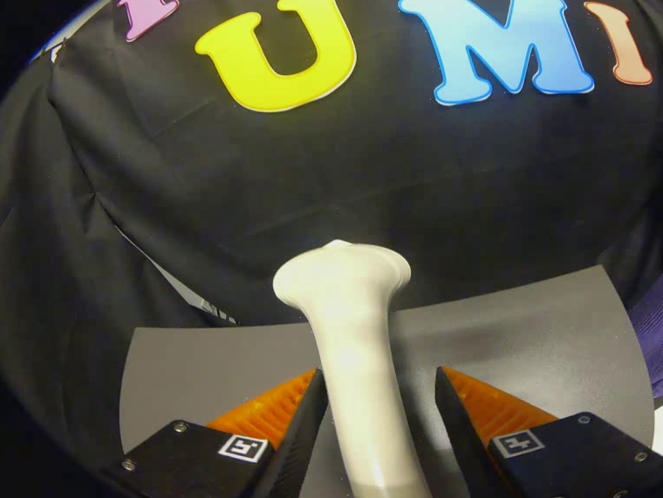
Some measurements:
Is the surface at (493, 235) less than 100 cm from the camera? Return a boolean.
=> True
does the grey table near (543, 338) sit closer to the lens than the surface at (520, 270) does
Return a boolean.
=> True
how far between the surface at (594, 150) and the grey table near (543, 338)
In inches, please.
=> 23.5 in
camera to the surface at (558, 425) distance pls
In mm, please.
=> 53 mm
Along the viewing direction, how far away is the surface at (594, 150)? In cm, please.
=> 39.4 cm
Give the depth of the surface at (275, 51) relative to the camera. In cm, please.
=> 39.0 cm
